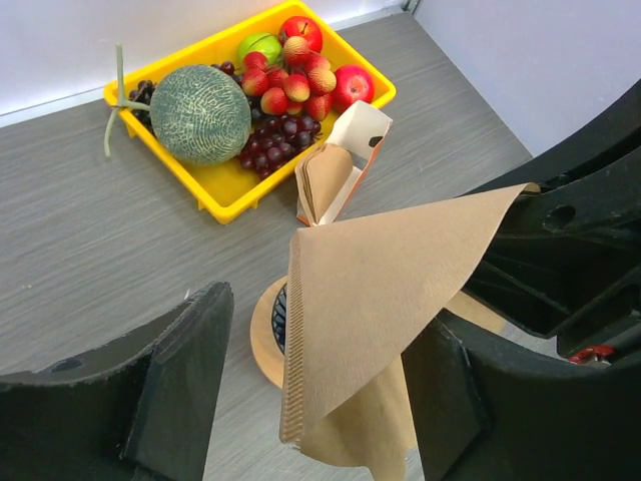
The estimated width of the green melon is 11.5 centimeters.
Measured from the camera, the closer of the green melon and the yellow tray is the green melon.
